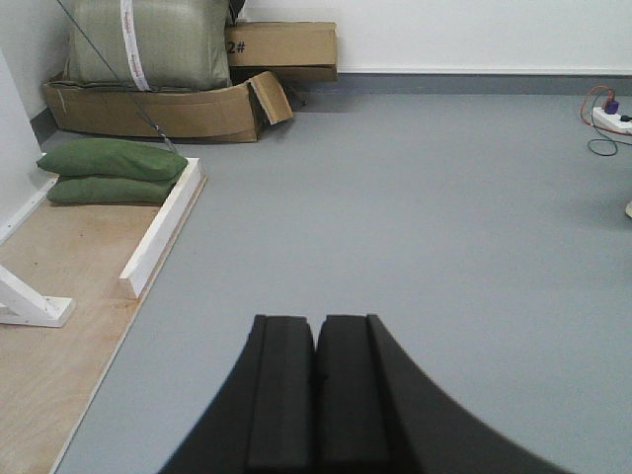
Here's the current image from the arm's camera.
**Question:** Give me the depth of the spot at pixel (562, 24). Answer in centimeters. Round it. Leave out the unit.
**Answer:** 230

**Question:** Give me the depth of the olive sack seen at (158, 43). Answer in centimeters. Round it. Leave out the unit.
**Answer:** 191

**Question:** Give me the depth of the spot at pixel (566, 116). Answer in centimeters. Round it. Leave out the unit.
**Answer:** 230

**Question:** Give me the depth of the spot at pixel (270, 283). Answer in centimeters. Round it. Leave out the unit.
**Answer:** 144

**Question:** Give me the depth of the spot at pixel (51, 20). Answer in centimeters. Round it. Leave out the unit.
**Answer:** 221

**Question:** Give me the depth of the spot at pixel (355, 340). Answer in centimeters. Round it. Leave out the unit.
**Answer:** 13

